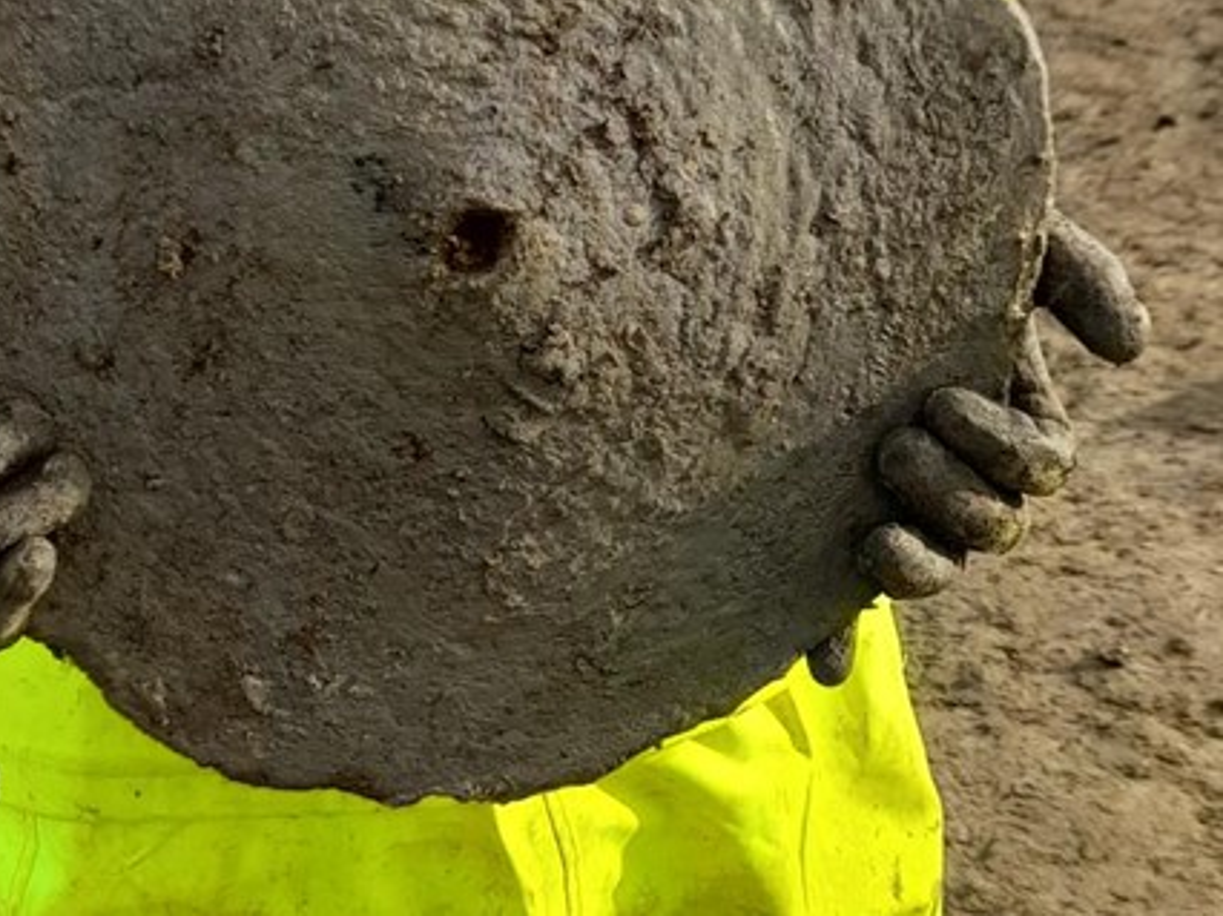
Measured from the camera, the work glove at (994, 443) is 46.6 inches away.
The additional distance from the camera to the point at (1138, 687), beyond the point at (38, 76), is 24.3 inches.
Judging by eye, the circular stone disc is 44.7 inches from the camera.
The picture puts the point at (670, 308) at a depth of 46.4 inches.
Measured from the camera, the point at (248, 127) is 45.4 inches away.
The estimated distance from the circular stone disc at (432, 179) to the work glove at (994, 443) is 8.3 inches.
